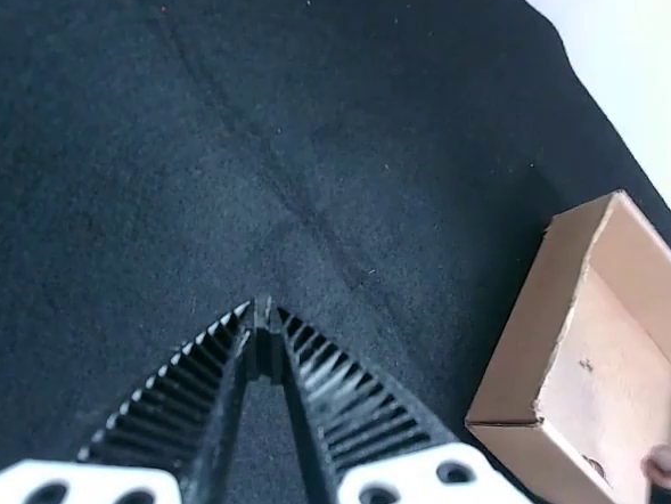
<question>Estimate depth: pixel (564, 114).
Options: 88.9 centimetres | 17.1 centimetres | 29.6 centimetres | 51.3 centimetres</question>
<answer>51.3 centimetres</answer>
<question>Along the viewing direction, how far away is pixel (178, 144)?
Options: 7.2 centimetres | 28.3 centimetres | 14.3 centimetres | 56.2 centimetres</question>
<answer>28.3 centimetres</answer>
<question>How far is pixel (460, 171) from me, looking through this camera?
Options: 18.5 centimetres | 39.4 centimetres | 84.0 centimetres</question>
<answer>39.4 centimetres</answer>
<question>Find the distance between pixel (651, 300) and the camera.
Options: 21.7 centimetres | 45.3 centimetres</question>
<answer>45.3 centimetres</answer>
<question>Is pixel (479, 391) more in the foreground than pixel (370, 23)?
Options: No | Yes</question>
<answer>Yes</answer>
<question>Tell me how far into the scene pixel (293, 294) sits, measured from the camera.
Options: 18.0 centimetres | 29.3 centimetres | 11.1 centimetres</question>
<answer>29.3 centimetres</answer>
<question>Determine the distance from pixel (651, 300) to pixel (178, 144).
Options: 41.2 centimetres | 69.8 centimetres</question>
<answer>41.2 centimetres</answer>
